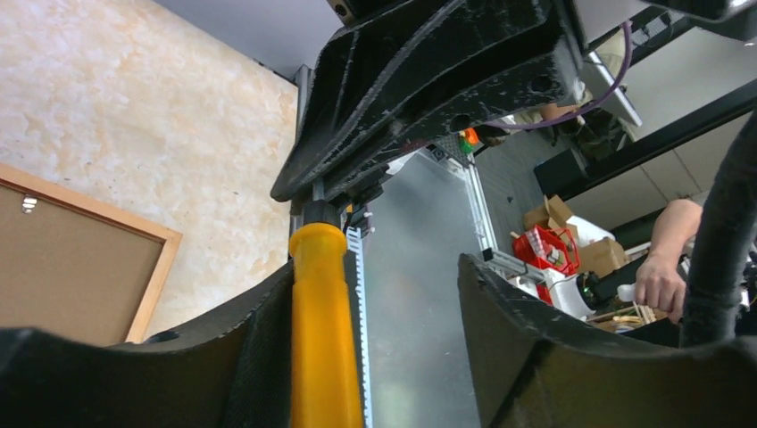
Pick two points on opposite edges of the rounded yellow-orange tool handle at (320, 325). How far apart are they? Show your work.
Real span: about 1.6 cm
Opposite edges: (292, 326), (351, 325)
Apparent span = sqrt((351 - 292)^2 + (326 - 325)^2) = 59 px
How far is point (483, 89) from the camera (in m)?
0.144
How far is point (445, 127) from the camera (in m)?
0.156
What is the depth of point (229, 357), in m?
0.068
